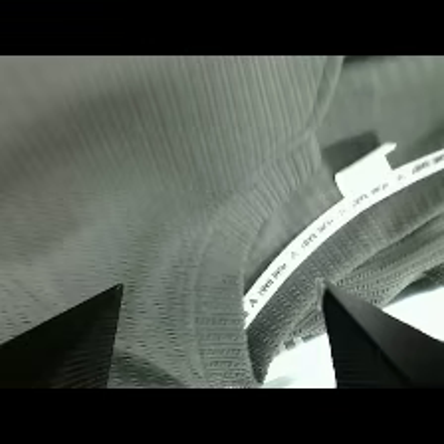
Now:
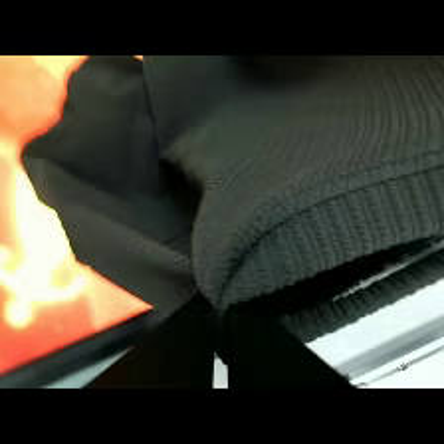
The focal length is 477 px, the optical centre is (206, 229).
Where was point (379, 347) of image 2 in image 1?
out of view
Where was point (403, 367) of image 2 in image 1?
out of view
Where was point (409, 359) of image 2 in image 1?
out of view
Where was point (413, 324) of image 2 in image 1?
out of view
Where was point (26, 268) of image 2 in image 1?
out of view
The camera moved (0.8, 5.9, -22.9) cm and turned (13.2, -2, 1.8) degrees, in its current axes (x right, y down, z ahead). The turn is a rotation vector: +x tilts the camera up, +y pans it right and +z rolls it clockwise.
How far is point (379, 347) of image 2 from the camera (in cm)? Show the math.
Match in image 1: out of view, so can't triangulate
Depth by eye: about 46.2 cm
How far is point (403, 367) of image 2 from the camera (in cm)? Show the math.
Match in image 1: out of view, so can't triangulate
Depth by eye: about 46.0 cm
